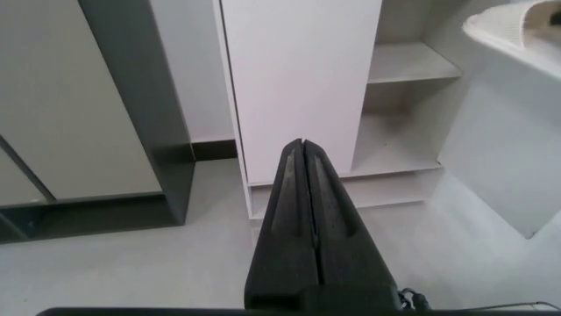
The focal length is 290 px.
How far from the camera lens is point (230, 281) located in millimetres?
752

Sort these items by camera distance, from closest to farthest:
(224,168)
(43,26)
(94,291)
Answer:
(43,26), (94,291), (224,168)

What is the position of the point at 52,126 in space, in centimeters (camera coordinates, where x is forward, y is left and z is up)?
(58.2, 47.5, 7.5)

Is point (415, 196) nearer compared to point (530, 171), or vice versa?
point (530, 171)

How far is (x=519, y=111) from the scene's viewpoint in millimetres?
566

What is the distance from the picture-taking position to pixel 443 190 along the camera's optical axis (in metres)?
0.952

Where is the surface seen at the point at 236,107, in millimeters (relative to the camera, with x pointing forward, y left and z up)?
(607, 95, 118)

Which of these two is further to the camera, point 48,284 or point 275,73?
point 48,284

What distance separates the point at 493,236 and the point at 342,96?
65.8 centimetres

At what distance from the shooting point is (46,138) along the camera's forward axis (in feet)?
1.960

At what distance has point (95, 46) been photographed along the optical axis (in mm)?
488

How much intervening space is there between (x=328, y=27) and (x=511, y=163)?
488 mm

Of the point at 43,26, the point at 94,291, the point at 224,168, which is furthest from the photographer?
the point at 224,168

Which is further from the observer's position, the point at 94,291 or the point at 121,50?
the point at 94,291

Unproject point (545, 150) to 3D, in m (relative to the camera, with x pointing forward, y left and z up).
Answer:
(0.530, -0.500, 0.024)

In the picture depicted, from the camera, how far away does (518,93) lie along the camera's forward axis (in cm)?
56.2

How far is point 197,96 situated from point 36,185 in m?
0.485

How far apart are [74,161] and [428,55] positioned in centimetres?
91.6

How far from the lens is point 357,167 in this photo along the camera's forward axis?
0.808 metres

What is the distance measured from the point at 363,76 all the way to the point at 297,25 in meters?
0.182

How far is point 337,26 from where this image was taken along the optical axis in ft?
1.715

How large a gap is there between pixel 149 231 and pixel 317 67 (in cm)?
68.1

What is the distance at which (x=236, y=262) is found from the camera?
791 mm
